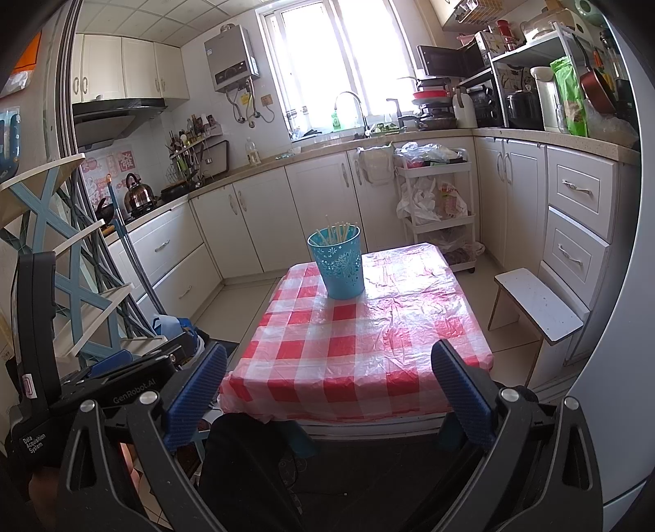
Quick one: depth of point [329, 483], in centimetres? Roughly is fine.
About 55 cm from the camera.

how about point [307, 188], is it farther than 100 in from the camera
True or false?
False

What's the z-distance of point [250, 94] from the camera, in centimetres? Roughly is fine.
156 cm from the camera.

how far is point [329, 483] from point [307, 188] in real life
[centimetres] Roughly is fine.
144 cm or so.

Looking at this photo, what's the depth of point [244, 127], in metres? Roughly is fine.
Somewhere near 1.74 m.

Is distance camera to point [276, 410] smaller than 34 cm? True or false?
False

